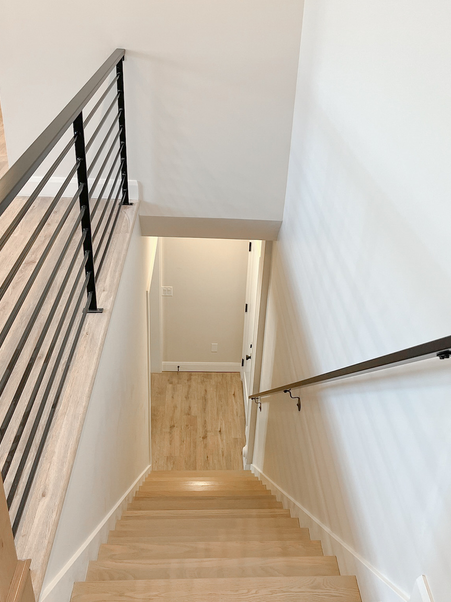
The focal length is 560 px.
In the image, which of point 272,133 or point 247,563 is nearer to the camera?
point 247,563

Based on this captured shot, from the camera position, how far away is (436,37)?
1.51 metres

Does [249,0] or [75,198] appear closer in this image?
[75,198]

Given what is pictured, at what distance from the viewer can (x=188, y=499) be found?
4.17 m

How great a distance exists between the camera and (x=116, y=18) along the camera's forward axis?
139 inches

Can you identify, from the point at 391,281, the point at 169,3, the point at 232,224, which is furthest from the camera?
the point at 232,224

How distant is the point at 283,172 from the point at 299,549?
8.36 feet

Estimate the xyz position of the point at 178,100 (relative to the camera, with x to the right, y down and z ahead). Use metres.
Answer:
(-0.31, -1.32, 3.77)

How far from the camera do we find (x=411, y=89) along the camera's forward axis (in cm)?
168

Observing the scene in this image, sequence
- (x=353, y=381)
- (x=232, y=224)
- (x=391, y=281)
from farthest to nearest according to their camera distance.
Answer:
(x=232, y=224) → (x=353, y=381) → (x=391, y=281)

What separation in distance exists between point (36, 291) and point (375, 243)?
4.88 feet

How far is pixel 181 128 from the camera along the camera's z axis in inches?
151

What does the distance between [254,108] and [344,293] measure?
1.91 metres

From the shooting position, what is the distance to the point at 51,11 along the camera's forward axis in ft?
11.5

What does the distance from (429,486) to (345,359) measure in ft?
3.12

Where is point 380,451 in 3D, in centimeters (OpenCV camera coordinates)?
(53, 51, 186)

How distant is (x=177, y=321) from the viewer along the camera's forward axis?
7.91m

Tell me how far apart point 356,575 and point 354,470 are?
405 mm

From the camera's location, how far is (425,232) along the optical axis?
153cm

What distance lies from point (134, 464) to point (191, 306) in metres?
3.80

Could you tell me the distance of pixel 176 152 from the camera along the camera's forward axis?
12.9 ft

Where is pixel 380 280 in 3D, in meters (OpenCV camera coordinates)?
(0.53, -0.07, 1.91)

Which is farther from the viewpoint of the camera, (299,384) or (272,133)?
(272,133)
